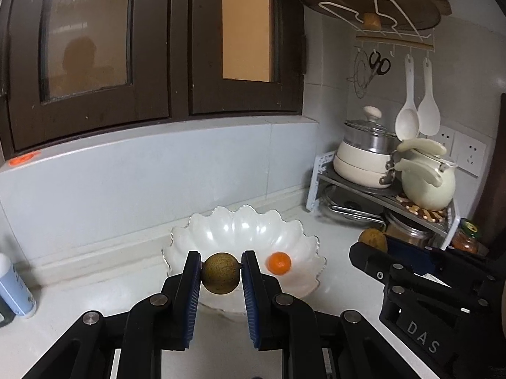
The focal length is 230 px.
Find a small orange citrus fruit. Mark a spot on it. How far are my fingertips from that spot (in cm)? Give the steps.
Where the fingertips would meet: pixel (220, 258), depth: about 13.1 cm
Small orange citrus fruit: pixel (279, 263), depth: about 39.7 cm
Ahead = object depth - fingertip depth = 39.7 - 13.1 = 26.6 cm
Right of the fingertips: about 10.7 cm
Down from the fingertips: about 8.2 cm
Distance = sqrt(ahead^2 + right^2 + down^2) = sqrt(26.6^2 + 10.7^2 + 8.2^2) = 29.8 cm
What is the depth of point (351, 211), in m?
0.497
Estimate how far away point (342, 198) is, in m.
0.639
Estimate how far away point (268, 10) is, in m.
0.443
